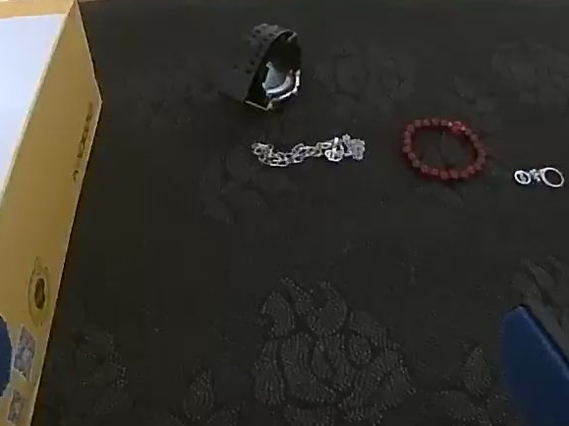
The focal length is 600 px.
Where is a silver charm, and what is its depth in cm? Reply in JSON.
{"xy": [342, 145], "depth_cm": 45.3}
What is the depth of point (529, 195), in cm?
41.3
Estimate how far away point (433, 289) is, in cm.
36.5
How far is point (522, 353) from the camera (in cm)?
9.8
